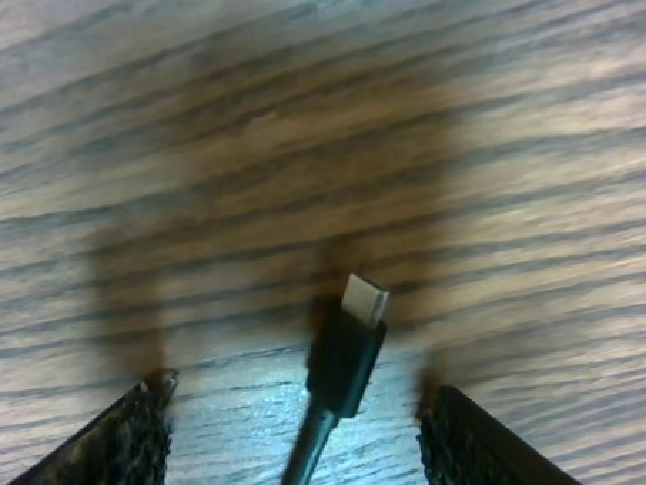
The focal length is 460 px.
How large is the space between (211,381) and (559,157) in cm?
8.1

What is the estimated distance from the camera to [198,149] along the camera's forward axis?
81mm

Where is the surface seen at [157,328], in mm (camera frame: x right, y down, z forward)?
(-33, 17, 92)

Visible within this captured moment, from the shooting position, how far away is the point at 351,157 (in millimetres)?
83

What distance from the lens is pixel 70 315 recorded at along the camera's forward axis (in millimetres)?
90

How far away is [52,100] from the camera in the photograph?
0.08 m

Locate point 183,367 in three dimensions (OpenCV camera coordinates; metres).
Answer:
(-0.029, 0.026, 0.096)

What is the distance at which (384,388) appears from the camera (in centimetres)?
10.1

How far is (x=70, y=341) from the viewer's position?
0.09 meters

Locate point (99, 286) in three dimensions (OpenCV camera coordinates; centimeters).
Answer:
(-4.4, 0.8, 8.9)

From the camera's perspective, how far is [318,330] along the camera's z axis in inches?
3.73

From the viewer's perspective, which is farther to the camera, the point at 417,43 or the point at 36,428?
the point at 36,428

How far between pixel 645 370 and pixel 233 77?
10.6cm

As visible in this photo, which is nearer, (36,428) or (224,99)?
(224,99)

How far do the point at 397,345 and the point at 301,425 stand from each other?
0.093ft

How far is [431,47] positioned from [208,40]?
1.46 inches

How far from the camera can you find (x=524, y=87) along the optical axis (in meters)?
0.08

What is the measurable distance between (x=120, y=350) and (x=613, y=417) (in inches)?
4.34

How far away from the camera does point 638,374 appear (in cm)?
10.4

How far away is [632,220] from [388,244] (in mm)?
48
